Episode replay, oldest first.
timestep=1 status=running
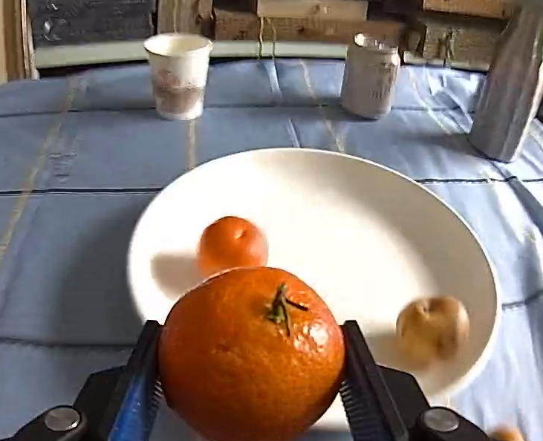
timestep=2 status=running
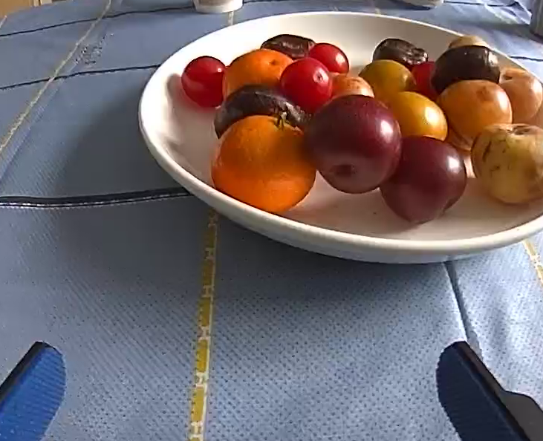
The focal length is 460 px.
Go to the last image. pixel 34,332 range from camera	0.176 meters
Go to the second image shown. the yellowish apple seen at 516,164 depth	0.185 meters
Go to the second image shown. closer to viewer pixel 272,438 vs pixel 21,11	pixel 272,438
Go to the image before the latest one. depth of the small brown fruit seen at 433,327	0.250 meters
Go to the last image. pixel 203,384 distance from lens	0.161 meters
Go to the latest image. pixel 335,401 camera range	0.154 meters
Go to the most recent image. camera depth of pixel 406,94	0.218 meters
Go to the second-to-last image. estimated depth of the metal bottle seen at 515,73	0.441 meters
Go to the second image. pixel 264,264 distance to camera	0.201 meters
